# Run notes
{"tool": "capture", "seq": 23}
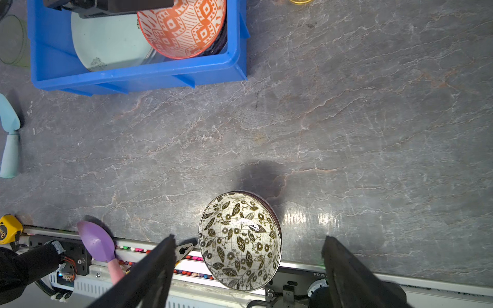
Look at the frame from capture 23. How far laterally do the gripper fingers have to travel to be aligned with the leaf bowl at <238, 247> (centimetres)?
Left: 1.6 cm
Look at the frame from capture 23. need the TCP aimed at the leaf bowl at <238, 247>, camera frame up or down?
Down
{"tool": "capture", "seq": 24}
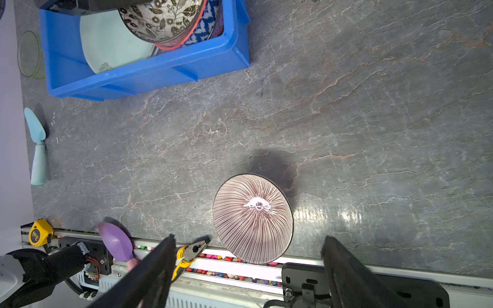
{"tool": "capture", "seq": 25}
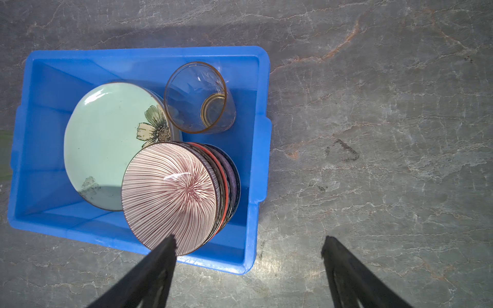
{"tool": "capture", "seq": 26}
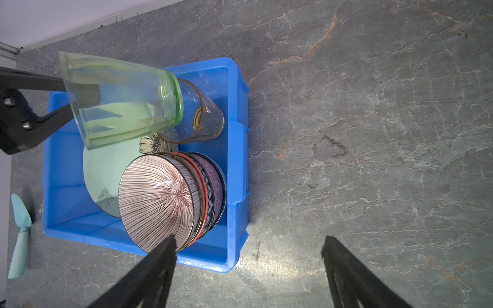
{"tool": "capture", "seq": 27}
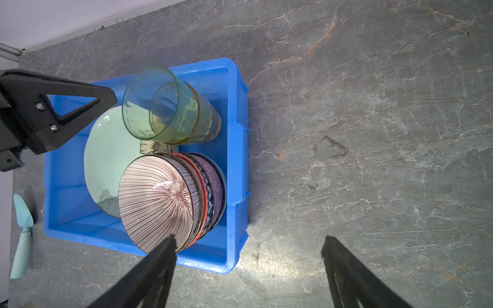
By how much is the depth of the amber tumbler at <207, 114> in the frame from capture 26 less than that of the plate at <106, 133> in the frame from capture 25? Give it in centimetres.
6.6 cm
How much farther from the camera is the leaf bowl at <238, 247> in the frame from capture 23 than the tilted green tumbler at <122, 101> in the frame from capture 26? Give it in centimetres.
12.6 cm
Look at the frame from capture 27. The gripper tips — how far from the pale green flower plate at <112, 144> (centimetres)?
Roughly 37.7 cm
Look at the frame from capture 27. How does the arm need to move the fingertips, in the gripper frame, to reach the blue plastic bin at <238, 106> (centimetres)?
Left: 1.2 cm, up: 3.4 cm, forward: 15.3 cm
